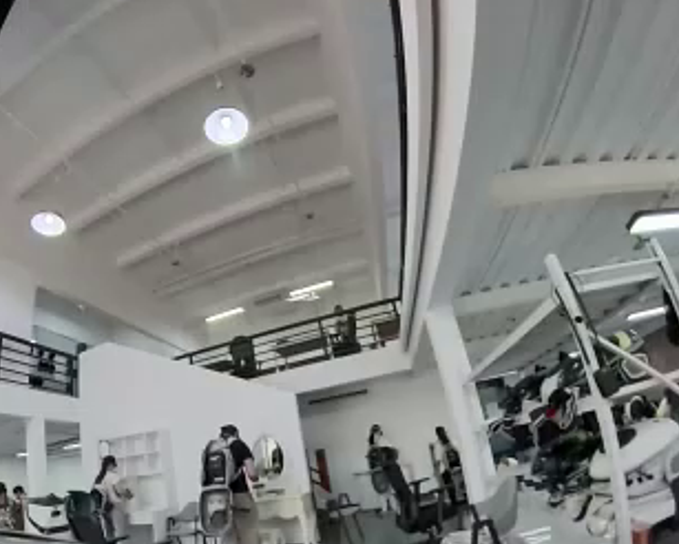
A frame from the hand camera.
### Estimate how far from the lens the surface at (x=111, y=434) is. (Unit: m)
roughly 4.048 meters

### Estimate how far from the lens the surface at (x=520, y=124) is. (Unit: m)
roughly 1.985 meters

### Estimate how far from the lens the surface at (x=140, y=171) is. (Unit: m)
roughly 5.671 meters

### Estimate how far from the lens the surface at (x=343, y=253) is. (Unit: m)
roughly 8.945 meters

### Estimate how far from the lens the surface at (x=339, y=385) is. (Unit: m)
roughly 5.637 meters

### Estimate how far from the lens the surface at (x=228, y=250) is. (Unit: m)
roughly 7.855 meters

